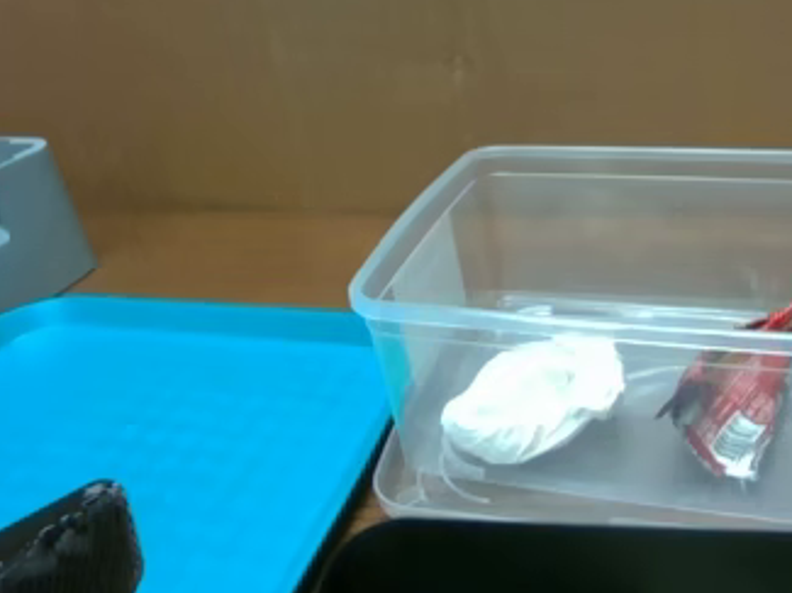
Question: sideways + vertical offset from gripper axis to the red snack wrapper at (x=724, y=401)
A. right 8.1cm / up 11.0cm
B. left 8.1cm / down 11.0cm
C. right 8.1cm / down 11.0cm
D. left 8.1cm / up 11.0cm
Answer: C.

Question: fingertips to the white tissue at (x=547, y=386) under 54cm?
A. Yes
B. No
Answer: A.

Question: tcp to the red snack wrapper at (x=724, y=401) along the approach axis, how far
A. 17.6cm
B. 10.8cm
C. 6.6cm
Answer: A.

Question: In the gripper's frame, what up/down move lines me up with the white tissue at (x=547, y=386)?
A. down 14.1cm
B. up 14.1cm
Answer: A.

